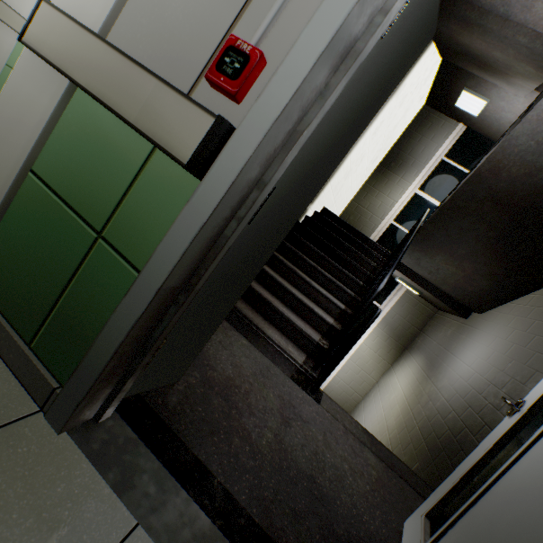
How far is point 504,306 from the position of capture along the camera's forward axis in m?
3.88

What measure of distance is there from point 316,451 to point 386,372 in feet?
17.0

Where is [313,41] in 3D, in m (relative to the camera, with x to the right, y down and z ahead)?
(0.11, -0.63, 0.78)

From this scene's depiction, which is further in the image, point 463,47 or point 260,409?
point 463,47

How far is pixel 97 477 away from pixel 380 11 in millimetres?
1711

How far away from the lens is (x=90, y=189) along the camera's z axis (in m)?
1.01

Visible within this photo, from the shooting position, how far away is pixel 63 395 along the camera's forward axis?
979mm

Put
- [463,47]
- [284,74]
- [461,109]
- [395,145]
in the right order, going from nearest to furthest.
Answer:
1. [284,74]
2. [463,47]
3. [461,109]
4. [395,145]

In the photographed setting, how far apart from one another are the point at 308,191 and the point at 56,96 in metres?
1.01

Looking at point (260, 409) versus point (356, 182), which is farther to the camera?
point (356, 182)

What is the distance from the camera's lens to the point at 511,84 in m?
4.13

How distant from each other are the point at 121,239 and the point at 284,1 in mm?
866

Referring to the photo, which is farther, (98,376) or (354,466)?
(354,466)

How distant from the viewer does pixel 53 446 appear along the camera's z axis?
94cm

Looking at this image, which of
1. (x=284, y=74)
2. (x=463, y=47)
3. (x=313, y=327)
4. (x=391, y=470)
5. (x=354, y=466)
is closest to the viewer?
(x=284, y=74)

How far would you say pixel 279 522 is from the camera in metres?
1.22

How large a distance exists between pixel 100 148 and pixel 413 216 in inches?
269

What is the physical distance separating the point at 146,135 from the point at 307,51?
53cm

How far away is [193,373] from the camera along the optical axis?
5.63 ft

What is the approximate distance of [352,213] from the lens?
6.77 m

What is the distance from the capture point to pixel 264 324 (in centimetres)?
273

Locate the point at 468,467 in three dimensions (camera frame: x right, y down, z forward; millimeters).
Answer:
(1058, 1048, 1530)

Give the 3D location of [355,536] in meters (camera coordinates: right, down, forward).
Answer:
(0.42, 1.32, 1.43)
